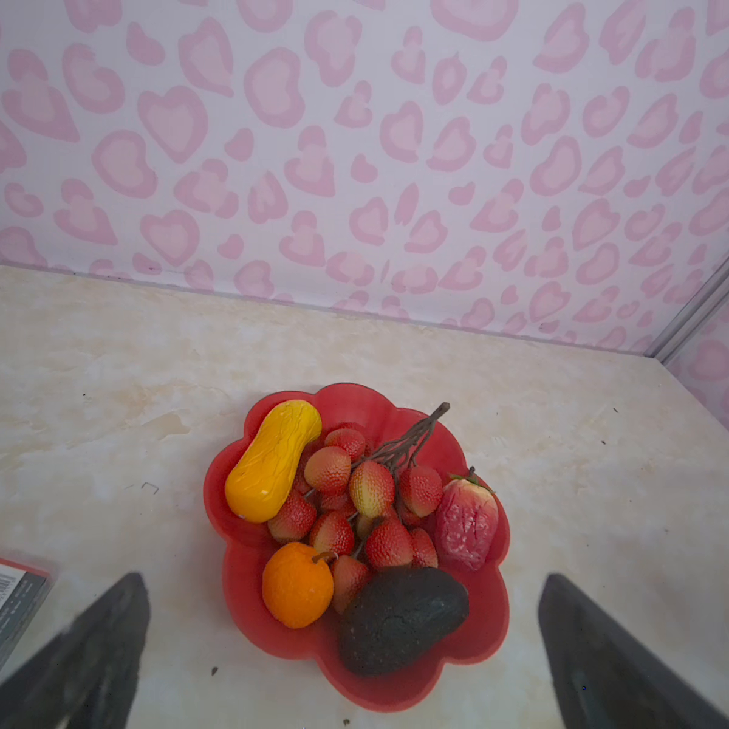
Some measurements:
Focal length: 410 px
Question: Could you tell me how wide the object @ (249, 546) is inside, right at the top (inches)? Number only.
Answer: 9.2

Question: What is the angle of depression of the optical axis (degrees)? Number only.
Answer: 38

